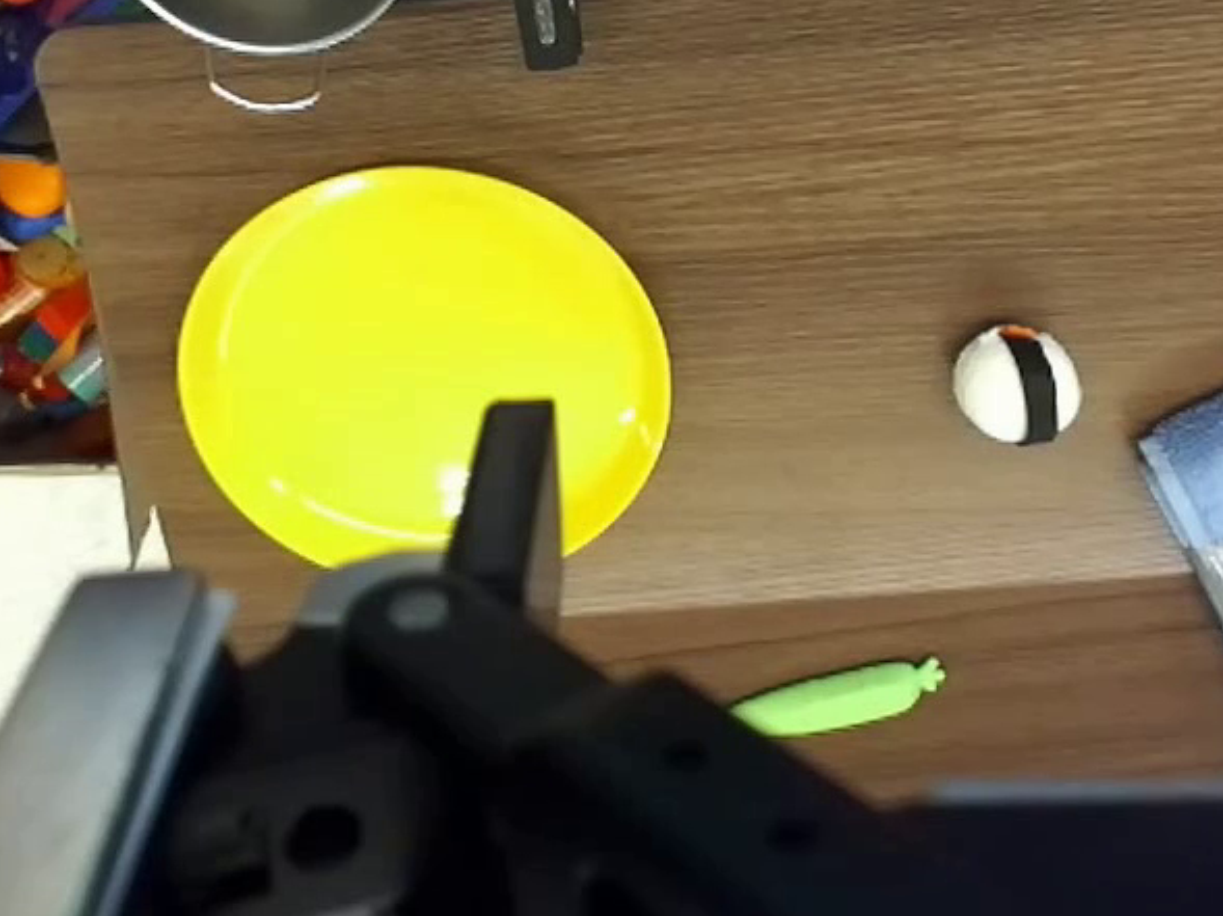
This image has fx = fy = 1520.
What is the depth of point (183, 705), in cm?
10.1
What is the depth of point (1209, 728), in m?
0.706
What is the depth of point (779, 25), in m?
0.543
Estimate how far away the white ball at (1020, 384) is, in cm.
57.6
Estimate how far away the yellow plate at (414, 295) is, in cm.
57.9
